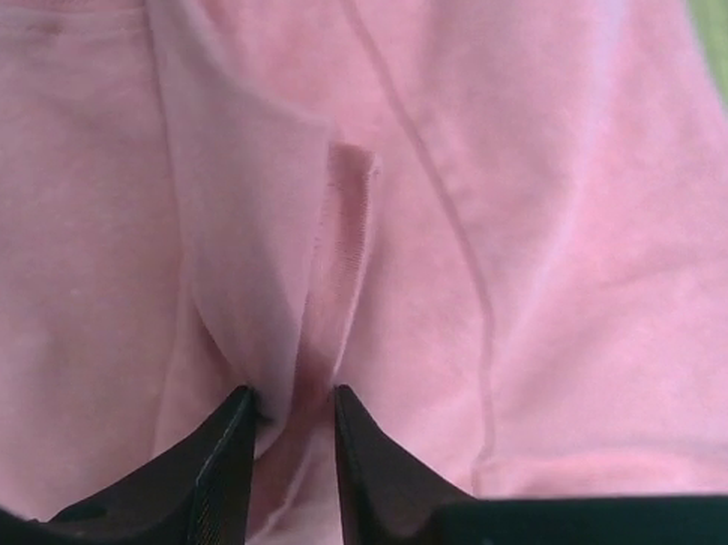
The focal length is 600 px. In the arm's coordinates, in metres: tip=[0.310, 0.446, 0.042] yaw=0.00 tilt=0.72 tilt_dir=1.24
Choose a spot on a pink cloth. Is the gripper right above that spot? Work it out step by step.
Pink cloth: at (293, 335)
Going straight down, the gripper lands at: (290, 396)
Offset right in the image ≈ 0.001 m
Offset up in the image ≈ 0.016 m
Image right, in the arm's axes = (cos(yaw), sin(yaw)) = (cos(0.00), sin(0.00)) = (1.000, 0.000)
Image up, in the arm's axes = (-sin(yaw), cos(yaw)) = (0.000, 1.000)
Move = offset right × image right + offset up × image up = 0.001 × (1.000, 0.000) + 0.016 × (0.000, 1.000) = (0.001, 0.016) m
Target = tip + move = (0.310, 0.446) + (0.001, 0.016) = (0.311, 0.462) m
Length of the move = √(0.001² + 0.016²) = 0.016 m
Lined up (within 0.02 m)? 0.016 < 0.02, so yes
